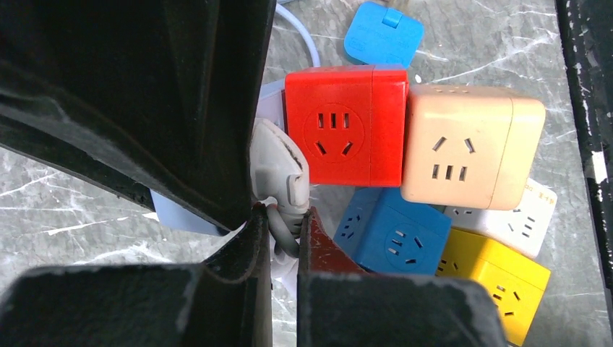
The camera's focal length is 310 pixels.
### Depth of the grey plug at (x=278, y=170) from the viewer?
around 12 cm

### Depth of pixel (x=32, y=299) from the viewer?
around 3 cm

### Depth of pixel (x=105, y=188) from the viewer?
around 10 cm

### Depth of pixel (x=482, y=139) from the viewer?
around 14 cm

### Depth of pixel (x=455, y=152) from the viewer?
around 15 cm

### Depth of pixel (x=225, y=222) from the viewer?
around 10 cm

